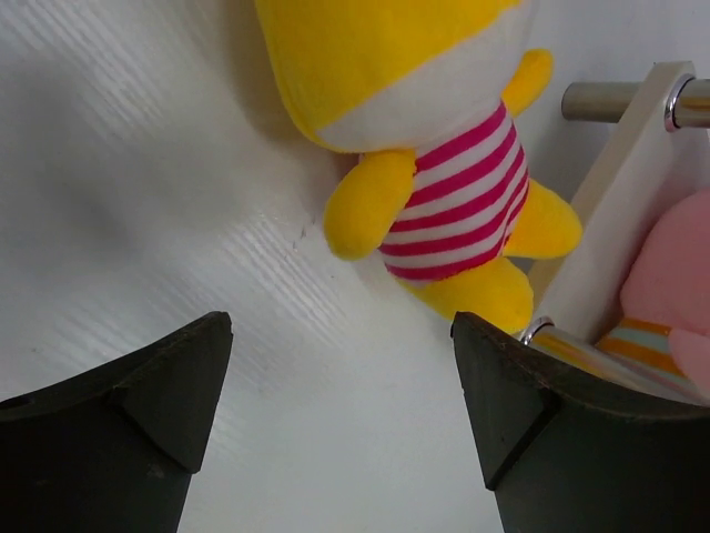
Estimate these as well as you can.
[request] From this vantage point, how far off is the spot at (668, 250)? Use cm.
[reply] approx. 25 centimeters
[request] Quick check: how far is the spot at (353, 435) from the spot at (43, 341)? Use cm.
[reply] approx. 18 centimeters
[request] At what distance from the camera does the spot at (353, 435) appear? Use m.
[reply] approx. 0.28 meters
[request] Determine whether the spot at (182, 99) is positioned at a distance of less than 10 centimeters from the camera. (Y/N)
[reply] N
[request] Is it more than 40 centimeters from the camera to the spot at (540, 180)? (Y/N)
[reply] N
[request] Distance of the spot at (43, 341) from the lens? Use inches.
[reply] approx. 6 inches
